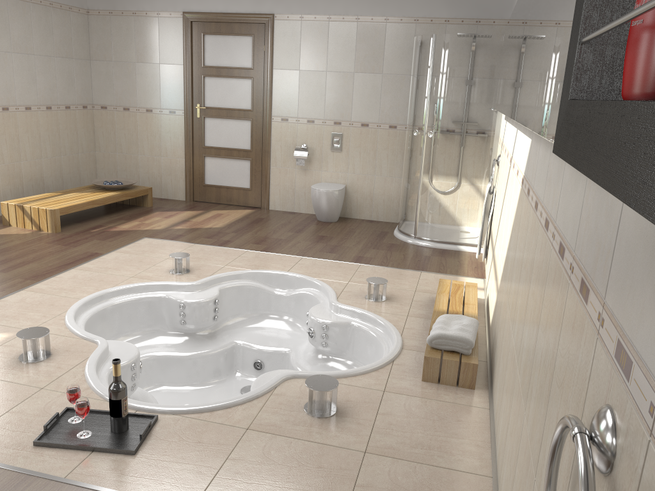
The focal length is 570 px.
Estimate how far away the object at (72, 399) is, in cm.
232.7
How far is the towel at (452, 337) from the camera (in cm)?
298.8
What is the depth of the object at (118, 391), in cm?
226.7
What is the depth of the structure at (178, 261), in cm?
426.9
